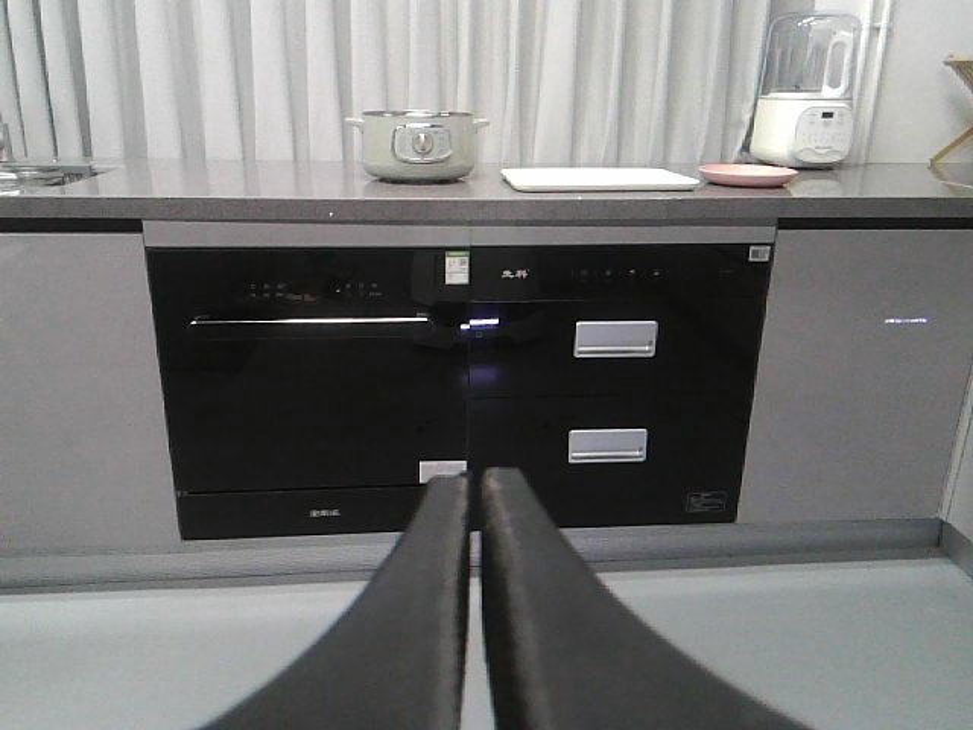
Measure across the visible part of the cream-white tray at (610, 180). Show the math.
Actual span ≈ 39.9 cm
Opposite edges: (503, 180), (700, 180)
Span in the image = 700 − 503 = 197 px
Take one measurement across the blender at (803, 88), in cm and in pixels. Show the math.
Actual span ≈ 22.3 cm
Opposite edges: (759, 84), (854, 94)
Span in the image = √((854 − 759)² + (94 − 84)²) = 96 px
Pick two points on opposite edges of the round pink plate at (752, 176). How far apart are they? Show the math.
Actual span ≈ 17.6 cm
Opposite edges: (703, 176), (794, 176)
Span in the image = 794 − 703 = 91 px
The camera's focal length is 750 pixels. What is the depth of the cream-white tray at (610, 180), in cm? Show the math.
Distance = focal length × actual span / span in the image = 750 × 39.9 / 197 = 151.9 cm
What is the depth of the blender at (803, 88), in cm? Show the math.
Distance = focal length × actual span / span in the image = 750 × 22.3 / 96 = 174.2 cm
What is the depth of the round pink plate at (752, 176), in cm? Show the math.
Distance = focal length × actual span / span in the image = 750 × 17.6 / 91 = 145.1 cm
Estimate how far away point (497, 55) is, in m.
1.905
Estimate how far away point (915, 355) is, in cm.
154.9
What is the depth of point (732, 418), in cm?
157.5
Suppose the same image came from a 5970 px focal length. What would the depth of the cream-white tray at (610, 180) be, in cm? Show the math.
Distance = focal length × actual span / span in the image = 5970 × 39.9 / 197 = 1209.2 cm
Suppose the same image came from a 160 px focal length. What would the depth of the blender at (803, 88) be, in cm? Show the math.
Distance = focal length × actual span / span in the image = 160 × 22.3 / 96 = 37.2 cm
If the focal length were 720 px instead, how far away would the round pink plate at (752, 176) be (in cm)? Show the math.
Distance = focal length × actual span / span in the image = 720 × 17.6 / 91 = 139.3 cm
